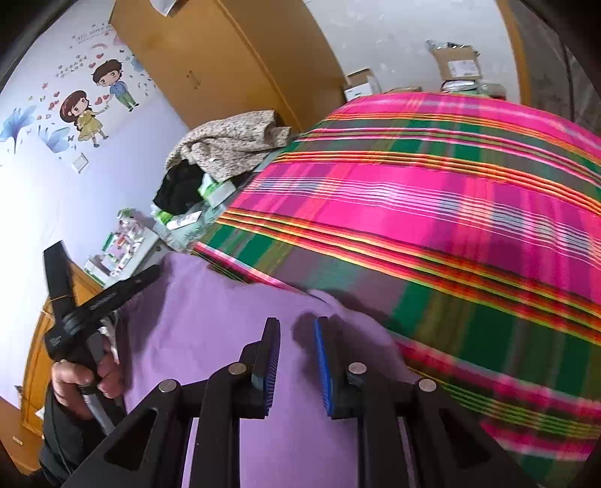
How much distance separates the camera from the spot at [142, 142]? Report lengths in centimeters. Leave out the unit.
99.3

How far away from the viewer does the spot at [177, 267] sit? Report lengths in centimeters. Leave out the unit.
22.3

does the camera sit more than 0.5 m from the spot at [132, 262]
yes

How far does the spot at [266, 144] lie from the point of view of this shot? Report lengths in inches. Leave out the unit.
27.4

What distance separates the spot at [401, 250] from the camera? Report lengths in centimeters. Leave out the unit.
14.5

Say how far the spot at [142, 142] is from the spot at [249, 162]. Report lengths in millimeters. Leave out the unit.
907

